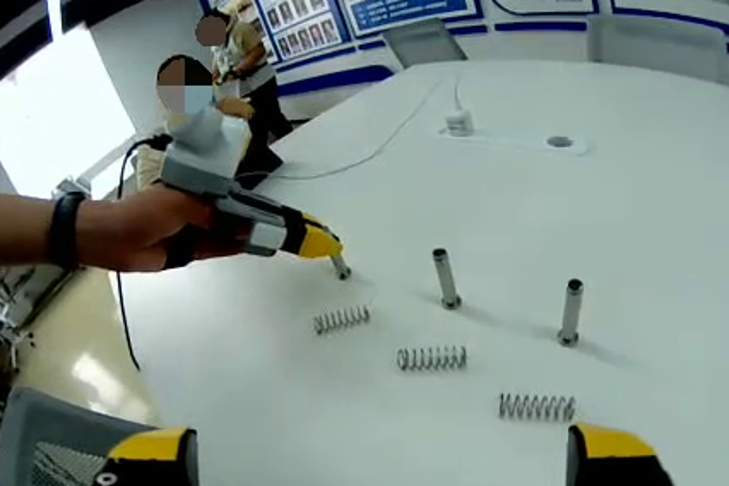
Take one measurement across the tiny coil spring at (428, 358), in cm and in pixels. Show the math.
True size ≈ 5.2 cm
Edge pixels: (397, 360), (466, 357)
Size in the image = √((466 − 397)² + (360 − 357)²) = 69 px
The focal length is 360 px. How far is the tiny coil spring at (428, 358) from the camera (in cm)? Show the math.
Depth = focal length × true size / size in the image = 360 × 5.2 / 69 = 27.1 cm
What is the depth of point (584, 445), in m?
0.09
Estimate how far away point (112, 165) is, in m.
3.22
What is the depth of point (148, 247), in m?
0.24
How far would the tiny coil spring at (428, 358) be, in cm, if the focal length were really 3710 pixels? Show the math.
Depth = focal length × true size / size in the image = 3710 × 5.2 / 69 = 279.6 cm
